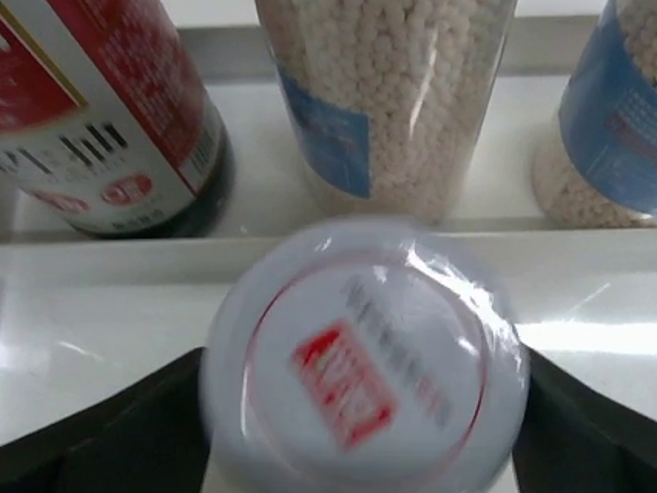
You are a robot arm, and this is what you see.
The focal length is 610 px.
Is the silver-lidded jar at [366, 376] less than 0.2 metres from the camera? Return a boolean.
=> True
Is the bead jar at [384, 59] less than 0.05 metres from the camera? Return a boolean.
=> False
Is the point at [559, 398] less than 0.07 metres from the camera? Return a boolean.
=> False
